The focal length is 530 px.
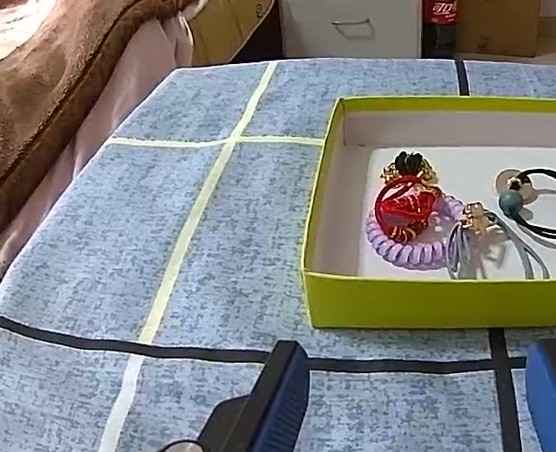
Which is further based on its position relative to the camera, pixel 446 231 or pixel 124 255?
pixel 124 255

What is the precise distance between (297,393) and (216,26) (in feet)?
3.508

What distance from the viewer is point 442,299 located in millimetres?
202

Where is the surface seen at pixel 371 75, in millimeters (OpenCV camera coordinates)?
(70, -117, 400)

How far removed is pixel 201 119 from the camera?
1.278ft

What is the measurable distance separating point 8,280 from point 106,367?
0.307 ft

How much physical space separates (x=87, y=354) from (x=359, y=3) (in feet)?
4.180

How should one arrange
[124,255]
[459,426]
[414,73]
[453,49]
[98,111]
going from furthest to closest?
[453,49], [98,111], [414,73], [124,255], [459,426]

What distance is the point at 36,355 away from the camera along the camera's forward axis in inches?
9.26

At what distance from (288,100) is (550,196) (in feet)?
0.672

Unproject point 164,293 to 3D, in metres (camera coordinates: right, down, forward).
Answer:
(-0.057, 0.032, 0.259)

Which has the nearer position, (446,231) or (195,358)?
(195,358)

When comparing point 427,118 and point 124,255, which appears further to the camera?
point 427,118

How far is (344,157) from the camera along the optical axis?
317mm

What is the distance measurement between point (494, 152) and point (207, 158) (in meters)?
0.182

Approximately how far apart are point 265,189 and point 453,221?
0.363ft

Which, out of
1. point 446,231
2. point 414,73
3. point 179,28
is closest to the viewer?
point 446,231

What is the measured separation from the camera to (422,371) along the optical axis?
203mm

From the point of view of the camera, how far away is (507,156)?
0.991 feet

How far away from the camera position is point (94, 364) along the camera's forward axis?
0.230 meters

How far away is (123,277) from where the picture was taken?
27.1 cm

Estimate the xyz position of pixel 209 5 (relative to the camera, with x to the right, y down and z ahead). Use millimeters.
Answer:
(-164, -456, 1057)

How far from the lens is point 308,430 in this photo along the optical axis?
19.4 centimetres
